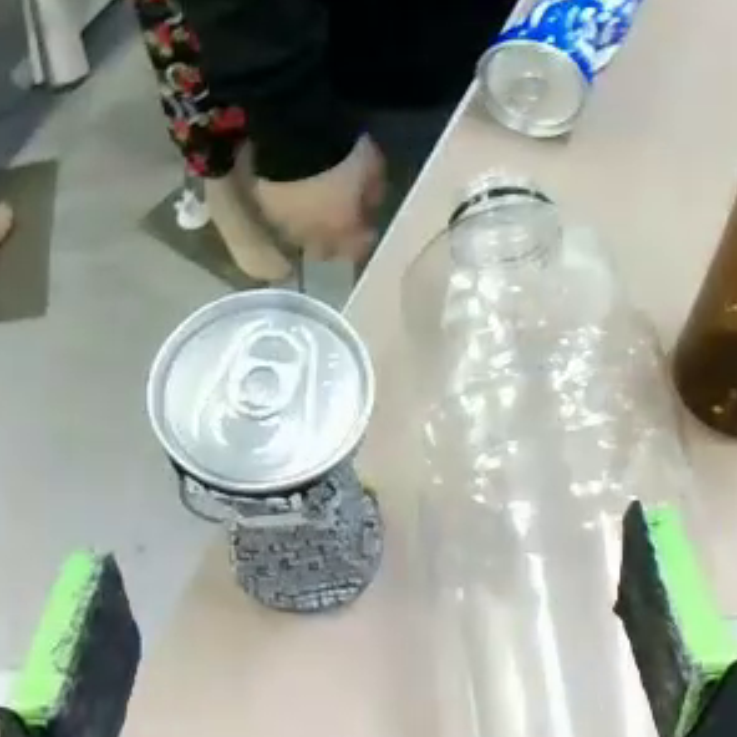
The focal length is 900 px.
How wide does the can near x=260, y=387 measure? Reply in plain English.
The can near x=260, y=387: about 4.1 centimetres.
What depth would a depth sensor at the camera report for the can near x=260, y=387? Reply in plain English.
Estimated at 20.3 centimetres.
